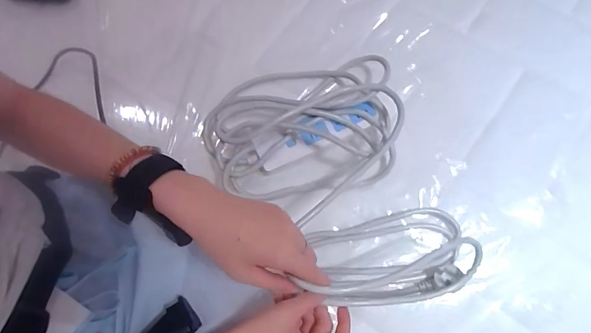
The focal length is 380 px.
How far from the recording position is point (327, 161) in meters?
0.51

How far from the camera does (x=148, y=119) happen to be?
1.785 ft

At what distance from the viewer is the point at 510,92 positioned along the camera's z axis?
21.27 inches

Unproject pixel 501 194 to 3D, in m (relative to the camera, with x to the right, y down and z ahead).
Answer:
(0.259, 0.036, 0.484)

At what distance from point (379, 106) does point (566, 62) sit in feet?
0.97

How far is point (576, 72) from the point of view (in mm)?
544

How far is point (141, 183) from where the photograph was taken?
1.058ft

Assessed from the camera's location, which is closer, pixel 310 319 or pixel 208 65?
pixel 310 319

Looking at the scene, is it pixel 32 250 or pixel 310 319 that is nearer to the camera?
pixel 32 250

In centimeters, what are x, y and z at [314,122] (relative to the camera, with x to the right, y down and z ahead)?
(2.4, -5.6, 48.4)

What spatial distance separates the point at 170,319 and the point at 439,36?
1.638ft

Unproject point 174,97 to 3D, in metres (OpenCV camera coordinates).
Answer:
(-0.173, -0.098, 0.547)

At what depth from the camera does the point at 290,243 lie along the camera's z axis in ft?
1.03

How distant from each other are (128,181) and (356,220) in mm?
277

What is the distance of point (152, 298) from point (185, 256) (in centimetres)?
5.4

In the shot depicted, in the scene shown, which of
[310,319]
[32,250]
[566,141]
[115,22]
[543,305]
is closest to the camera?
[32,250]

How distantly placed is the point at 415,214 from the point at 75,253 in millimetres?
377

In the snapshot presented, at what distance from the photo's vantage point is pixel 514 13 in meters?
0.58

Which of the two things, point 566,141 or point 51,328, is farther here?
point 566,141

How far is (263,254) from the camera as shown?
0.31 m

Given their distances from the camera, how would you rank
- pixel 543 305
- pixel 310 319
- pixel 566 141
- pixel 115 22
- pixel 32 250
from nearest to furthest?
pixel 32 250, pixel 310 319, pixel 543 305, pixel 566 141, pixel 115 22

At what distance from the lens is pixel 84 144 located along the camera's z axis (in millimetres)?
333

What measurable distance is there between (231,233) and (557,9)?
0.59 metres
